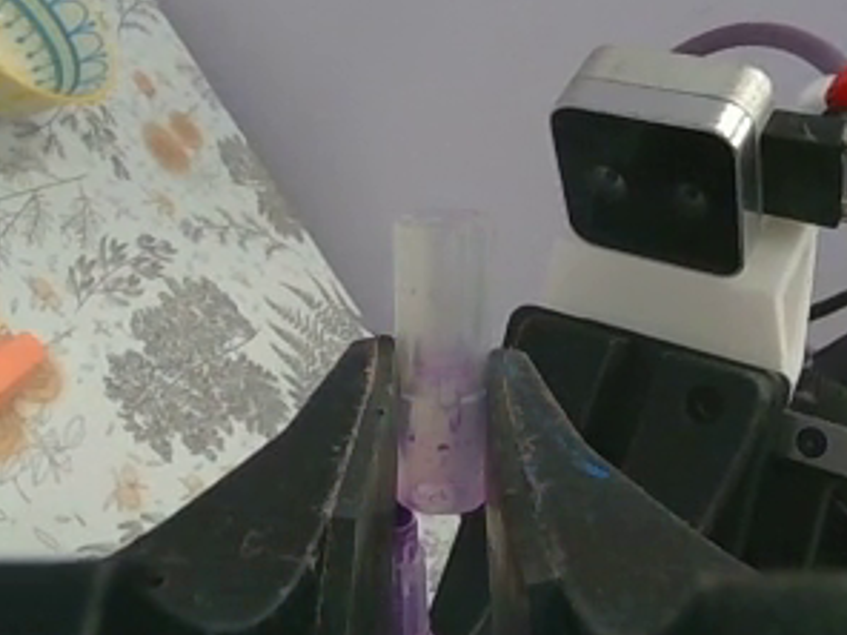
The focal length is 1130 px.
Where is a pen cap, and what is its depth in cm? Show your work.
Pixel: (439, 296)
Edges: (438, 215), (446, 513)
Span in pixels = sqrt((446 - 438)^2 + (513 - 215)^2) = 298 px
True span: about 3.9 cm
Depth = focal length * true span / span in pixels = 1130 * 3.9 / 298 = 14.8 cm
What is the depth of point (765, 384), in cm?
21.8
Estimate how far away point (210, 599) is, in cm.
6.9
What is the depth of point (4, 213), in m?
0.527
